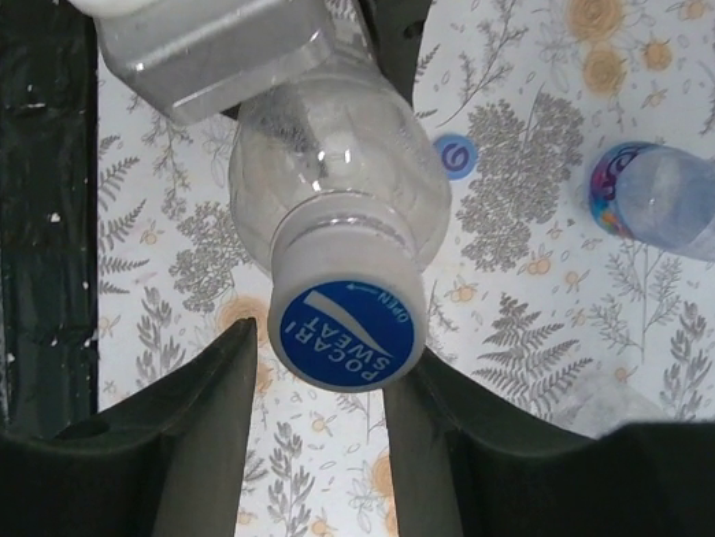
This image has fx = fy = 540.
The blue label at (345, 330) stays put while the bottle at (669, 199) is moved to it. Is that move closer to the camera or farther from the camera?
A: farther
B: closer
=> B
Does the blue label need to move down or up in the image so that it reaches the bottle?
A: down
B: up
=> B
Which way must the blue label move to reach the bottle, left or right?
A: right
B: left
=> A
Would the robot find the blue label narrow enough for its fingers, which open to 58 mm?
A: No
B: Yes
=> B
